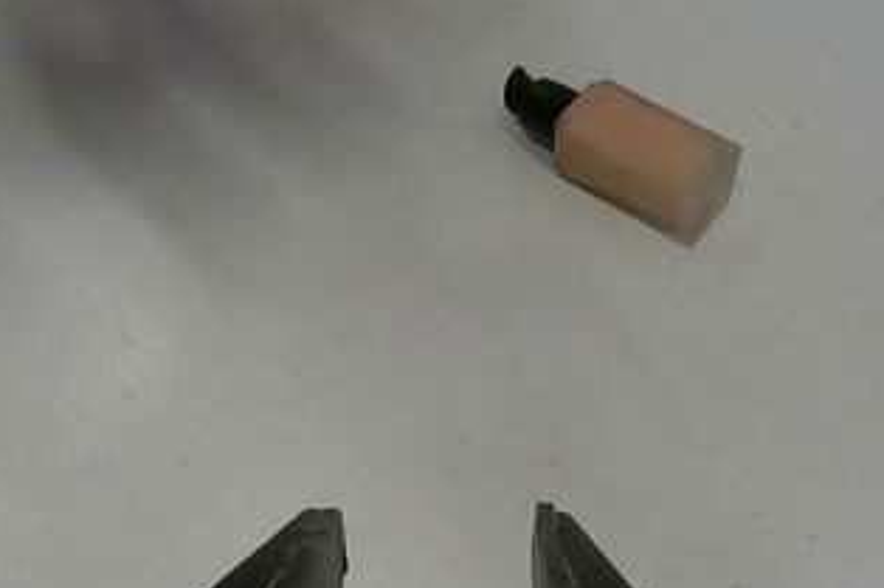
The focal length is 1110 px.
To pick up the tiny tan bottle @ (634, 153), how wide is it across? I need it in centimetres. about 4.0 centimetres
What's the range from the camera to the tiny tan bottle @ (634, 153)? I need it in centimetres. about 42.7 centimetres
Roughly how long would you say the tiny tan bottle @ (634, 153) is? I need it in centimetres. about 10.1 centimetres
